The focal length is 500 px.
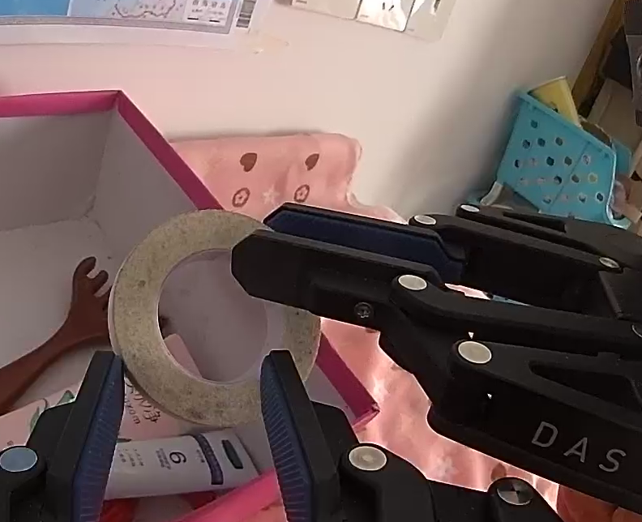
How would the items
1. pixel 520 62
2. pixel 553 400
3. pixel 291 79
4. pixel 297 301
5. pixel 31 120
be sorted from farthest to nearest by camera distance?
pixel 520 62 > pixel 291 79 > pixel 31 120 > pixel 297 301 > pixel 553 400

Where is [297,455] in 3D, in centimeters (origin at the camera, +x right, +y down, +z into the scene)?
(-0.3, 3.3, 8.0)

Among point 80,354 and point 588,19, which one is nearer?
point 80,354

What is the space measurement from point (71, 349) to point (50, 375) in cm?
2.1

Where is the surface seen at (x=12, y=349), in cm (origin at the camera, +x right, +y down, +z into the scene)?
(-16.6, 5.2, 23.3)

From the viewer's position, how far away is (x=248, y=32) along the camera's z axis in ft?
1.186

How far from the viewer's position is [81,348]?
0.820ft

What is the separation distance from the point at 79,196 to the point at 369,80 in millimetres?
326

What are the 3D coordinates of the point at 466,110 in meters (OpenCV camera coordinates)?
(0.225, -0.215, 0.701)

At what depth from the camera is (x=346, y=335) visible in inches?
14.04

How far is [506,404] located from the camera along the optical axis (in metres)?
0.086

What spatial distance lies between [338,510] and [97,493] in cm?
4.1

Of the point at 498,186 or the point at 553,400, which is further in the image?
the point at 498,186

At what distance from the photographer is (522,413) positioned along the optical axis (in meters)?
0.085

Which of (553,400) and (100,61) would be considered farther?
(100,61)

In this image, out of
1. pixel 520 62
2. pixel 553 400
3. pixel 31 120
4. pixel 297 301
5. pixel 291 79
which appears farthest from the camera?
pixel 520 62

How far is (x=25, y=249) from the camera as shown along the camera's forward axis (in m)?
0.283

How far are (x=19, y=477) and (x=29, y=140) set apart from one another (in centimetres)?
25.2

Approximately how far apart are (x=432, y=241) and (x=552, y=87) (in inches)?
30.19

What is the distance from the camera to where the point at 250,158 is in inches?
16.30

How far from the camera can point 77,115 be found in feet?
0.869

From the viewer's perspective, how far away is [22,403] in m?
0.209

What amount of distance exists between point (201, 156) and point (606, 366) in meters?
0.339
